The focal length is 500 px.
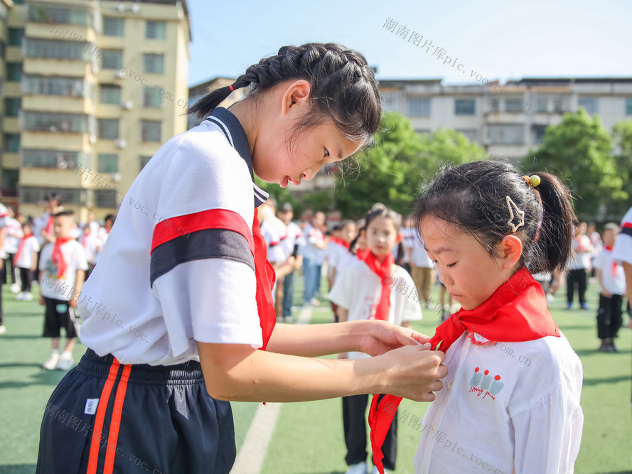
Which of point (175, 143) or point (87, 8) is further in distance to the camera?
point (87, 8)

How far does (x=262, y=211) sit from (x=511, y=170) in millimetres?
5026

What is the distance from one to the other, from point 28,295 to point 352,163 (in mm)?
11235

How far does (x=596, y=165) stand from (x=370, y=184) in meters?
14.8

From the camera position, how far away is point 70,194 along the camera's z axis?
32.2 m

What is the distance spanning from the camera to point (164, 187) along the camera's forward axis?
110cm

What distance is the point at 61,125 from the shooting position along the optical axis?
32.5 m

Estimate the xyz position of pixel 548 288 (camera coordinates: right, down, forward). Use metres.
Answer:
(6.14, 1.35, 13.32)

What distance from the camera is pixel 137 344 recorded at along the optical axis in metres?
1.22

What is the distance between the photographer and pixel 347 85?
4.54ft

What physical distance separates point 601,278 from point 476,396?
23.4 ft

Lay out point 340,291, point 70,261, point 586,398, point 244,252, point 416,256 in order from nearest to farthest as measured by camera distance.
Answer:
1. point 244,252
2. point 340,291
3. point 586,398
4. point 70,261
5. point 416,256

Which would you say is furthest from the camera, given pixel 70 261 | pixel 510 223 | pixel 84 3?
pixel 84 3

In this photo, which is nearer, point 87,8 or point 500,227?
point 500,227

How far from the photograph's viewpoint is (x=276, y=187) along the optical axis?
46.5 m

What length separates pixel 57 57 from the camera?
106ft

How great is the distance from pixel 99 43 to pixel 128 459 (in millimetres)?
38217

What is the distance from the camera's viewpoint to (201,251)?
39.6 inches

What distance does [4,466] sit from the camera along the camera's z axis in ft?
10.5

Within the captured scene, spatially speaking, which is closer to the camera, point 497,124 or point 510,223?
point 510,223

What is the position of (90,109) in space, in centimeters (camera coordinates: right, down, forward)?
(-1512, -858, 3285)

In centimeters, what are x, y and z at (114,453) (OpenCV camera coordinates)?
(-50, 54, 122)

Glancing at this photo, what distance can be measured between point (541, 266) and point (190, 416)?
1274mm
